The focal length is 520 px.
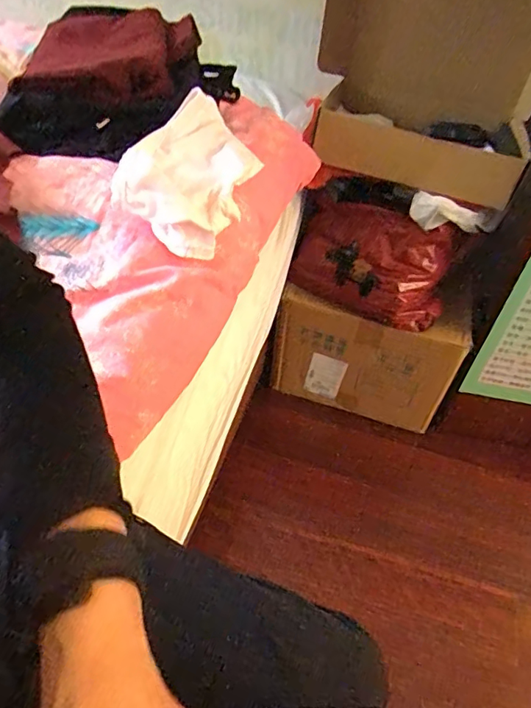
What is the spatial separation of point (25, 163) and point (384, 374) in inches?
30.27

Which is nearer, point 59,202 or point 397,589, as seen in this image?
point 59,202

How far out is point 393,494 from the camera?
1084 millimetres

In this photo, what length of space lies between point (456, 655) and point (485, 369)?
0.518 meters

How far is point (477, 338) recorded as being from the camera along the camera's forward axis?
0.993 meters

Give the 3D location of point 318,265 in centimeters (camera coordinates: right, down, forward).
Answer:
(10.3, -17.3, 101.5)

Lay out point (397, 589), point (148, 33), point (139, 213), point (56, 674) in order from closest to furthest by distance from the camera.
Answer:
1. point (56, 674)
2. point (139, 213)
3. point (148, 33)
4. point (397, 589)

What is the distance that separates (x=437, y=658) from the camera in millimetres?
889

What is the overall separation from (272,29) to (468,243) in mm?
599

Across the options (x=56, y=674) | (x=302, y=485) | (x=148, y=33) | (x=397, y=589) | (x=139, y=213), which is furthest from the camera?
(x=302, y=485)

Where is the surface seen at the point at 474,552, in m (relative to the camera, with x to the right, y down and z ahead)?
(0.403, 0.383, 1.003)

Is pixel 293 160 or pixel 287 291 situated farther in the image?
pixel 287 291

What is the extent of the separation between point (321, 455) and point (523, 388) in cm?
43.1

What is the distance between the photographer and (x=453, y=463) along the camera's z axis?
112.8 centimetres

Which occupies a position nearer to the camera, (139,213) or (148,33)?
(139,213)

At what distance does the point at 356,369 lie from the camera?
1116 millimetres

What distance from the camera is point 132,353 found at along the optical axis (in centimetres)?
51.3

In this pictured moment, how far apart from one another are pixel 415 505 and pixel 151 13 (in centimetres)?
97.4

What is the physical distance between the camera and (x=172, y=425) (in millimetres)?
606

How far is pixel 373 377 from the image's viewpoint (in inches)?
43.81

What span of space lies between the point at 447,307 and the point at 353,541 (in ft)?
1.599

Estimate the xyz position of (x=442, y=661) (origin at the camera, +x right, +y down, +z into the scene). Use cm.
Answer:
(30.2, 52.4, 88.6)

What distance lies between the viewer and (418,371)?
1048 millimetres
